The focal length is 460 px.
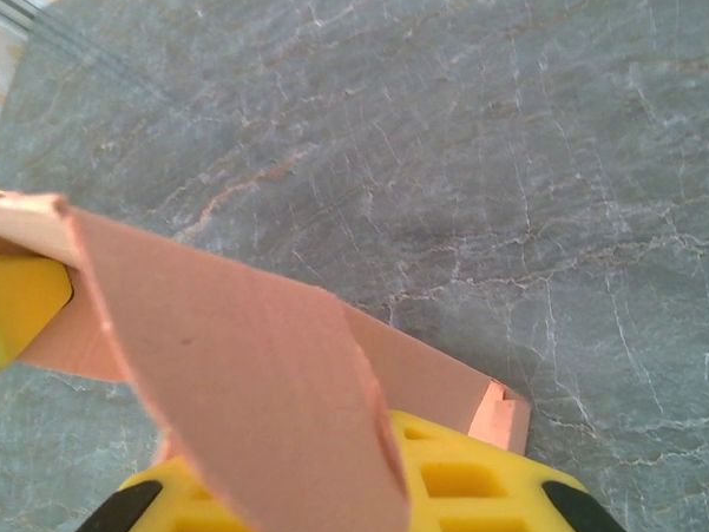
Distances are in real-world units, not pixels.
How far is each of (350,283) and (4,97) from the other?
68.1 centimetres

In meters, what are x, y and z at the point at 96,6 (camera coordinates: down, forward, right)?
(-0.289, 0.500, -0.287)

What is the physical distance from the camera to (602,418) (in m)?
0.166

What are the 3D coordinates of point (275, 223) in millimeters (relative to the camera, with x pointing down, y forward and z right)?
(-25, 274, -47)

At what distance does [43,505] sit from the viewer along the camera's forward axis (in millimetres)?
327

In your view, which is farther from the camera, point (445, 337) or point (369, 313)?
point (369, 313)

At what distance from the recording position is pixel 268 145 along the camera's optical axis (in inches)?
11.58

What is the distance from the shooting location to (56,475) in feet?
1.073

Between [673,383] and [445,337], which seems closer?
[673,383]

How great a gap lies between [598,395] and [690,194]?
0.267 feet

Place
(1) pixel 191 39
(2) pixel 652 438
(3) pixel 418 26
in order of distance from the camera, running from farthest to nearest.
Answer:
(1) pixel 191 39 > (3) pixel 418 26 > (2) pixel 652 438

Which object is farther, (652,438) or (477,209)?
(477,209)

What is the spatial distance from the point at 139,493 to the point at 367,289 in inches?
6.84

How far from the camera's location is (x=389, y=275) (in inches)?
8.88

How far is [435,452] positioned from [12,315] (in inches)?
5.25

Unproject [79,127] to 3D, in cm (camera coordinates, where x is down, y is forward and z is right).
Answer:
(-13.6, 44.6, -27.1)

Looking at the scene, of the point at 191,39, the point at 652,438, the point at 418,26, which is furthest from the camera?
the point at 191,39

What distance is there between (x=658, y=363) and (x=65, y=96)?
1.859 feet

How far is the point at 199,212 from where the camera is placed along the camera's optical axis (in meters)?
0.314

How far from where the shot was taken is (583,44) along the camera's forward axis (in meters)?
0.203

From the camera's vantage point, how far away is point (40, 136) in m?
0.491

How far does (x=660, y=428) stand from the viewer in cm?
15.7

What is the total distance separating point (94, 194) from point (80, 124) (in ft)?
0.331
